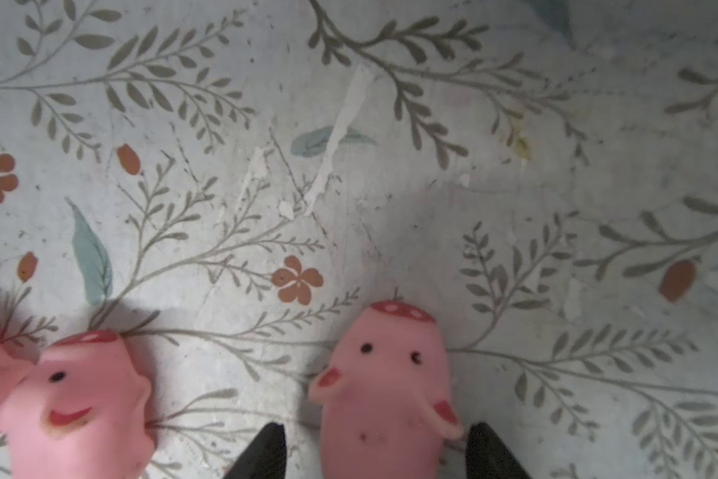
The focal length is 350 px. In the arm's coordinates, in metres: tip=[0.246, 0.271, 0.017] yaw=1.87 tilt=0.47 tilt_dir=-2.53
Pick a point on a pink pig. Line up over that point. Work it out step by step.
Pink pig: at (383, 387)
Going straight down, the gripper lands at: (373, 442)
Error right in the image ≈ 0.005 m
Error up in the image ≈ 0.023 m
Image right, in the arm's axes = (cos(yaw), sin(yaw)) = (cos(1.87), sin(1.87)) = (-0.295, 0.956)
Image up, in the arm's axes = (-sin(yaw), cos(yaw)) = (-0.956, -0.295)
Move = error right × image right + error up × image up = 0.005 × (-0.295, 0.956) + 0.023 × (-0.956, -0.295) = (-0.023, -0.002) m
Goal = tip + move = (0.246, 0.271) + (-0.023, -0.002) = (0.223, 0.269) m
Length of the move = √((-0.023)² + (-0.002)²) = 0.023 m
Already lined up (within 0.02 m)? 0.023 ≥ 0.02, so no
